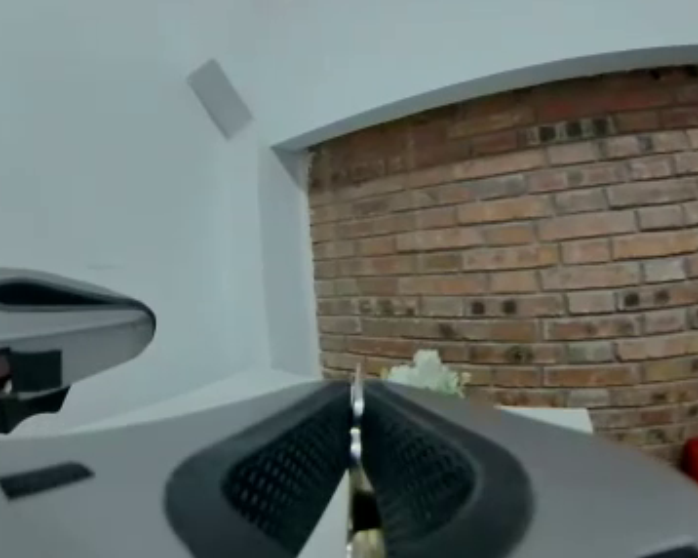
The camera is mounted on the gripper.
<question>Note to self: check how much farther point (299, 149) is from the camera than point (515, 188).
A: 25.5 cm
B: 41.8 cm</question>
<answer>A</answer>
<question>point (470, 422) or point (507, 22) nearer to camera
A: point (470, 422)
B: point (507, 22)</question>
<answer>A</answer>
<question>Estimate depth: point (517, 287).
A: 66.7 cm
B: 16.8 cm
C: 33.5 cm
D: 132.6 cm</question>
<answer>A</answer>
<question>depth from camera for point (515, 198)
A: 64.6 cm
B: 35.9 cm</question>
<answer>A</answer>
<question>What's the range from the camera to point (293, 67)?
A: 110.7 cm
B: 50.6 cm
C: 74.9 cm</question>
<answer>C</answer>
